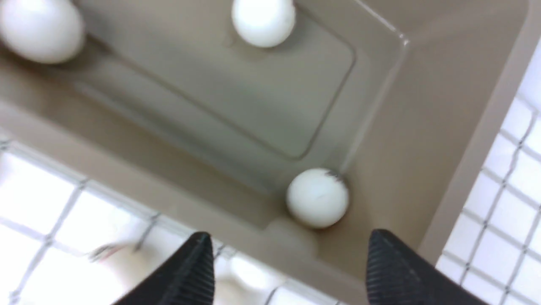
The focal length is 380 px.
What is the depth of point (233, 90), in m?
0.259
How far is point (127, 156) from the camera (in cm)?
16.9
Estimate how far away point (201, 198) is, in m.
0.171
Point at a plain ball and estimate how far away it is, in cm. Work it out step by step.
Position in the image: (318, 197)
Opposite edges: (286, 198), (348, 198)
Size in the image = 348 - 286 = 62 px
Physical size ≈ 4.0 cm
Depth = focal length · physical size / size in the image = 380 · 4.0 / 62 = 24.5 cm
